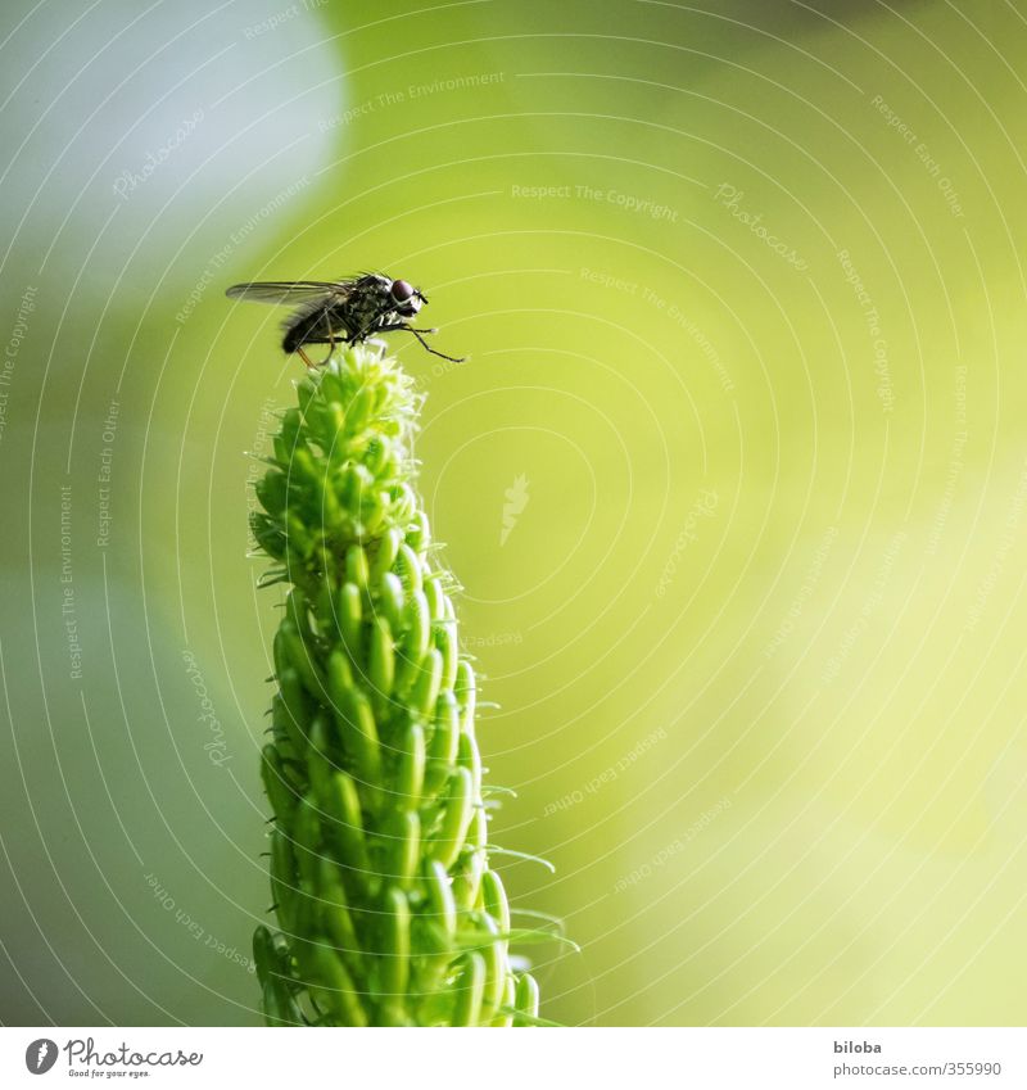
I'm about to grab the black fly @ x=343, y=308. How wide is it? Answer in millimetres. 3 mm
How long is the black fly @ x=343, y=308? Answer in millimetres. 10 mm
